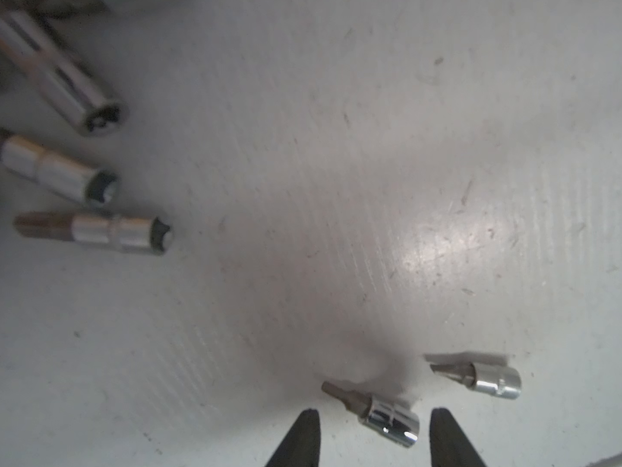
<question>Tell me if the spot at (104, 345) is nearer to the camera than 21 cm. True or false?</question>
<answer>True.</answer>
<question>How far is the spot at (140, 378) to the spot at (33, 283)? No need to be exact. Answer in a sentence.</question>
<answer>Taking depth into account, the spot at (140, 378) and the spot at (33, 283) are 4 cm apart.</answer>
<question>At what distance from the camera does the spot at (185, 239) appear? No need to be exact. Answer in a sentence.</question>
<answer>The spot at (185, 239) has a depth from the camera of 9 cm.</answer>
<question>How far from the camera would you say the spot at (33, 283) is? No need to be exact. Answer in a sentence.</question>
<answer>In this image, the depth of the spot at (33, 283) is roughly 9 cm.</answer>
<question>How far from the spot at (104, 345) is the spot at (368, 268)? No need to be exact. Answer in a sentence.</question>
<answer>The direct distance between the spot at (368, 268) and the spot at (104, 345) works out to 8 cm.</answer>
